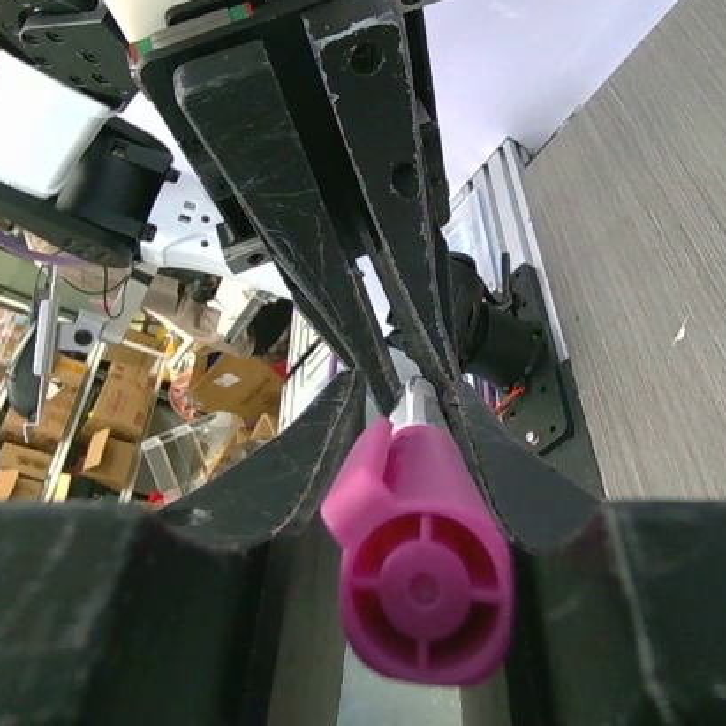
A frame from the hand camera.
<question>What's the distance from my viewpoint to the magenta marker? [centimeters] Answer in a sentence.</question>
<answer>The z-distance from the camera to the magenta marker is 5.6 cm.</answer>
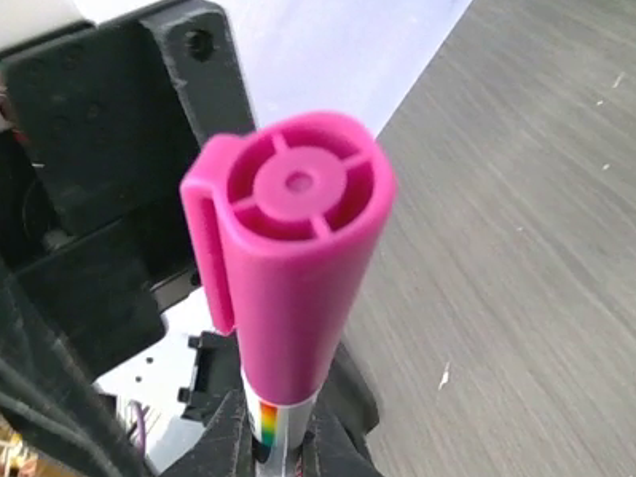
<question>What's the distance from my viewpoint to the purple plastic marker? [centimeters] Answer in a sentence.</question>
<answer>The z-distance from the camera to the purple plastic marker is 5.4 cm.</answer>
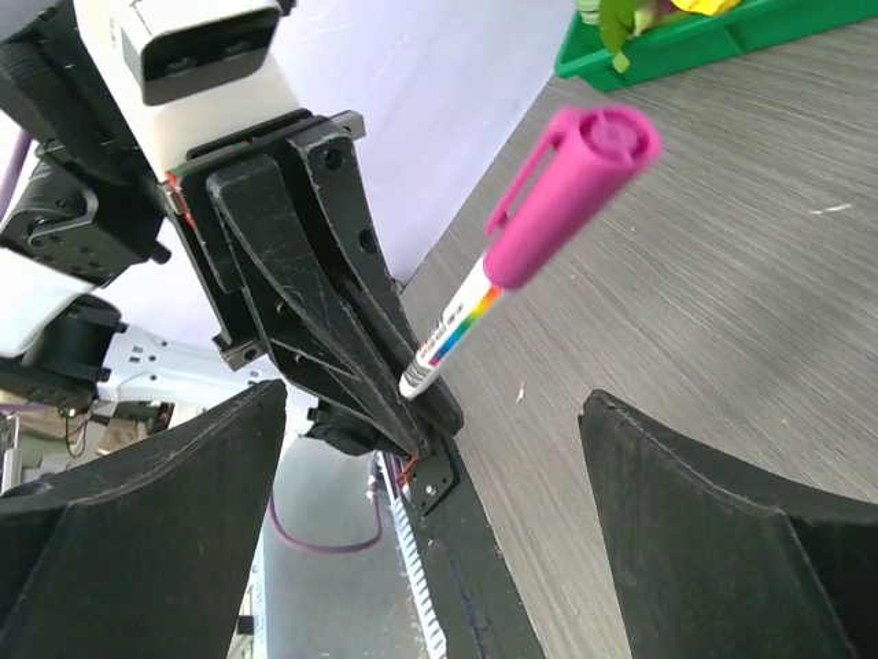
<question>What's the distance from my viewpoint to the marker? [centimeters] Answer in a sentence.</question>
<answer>The z-distance from the camera to the marker is 7.2 cm.</answer>
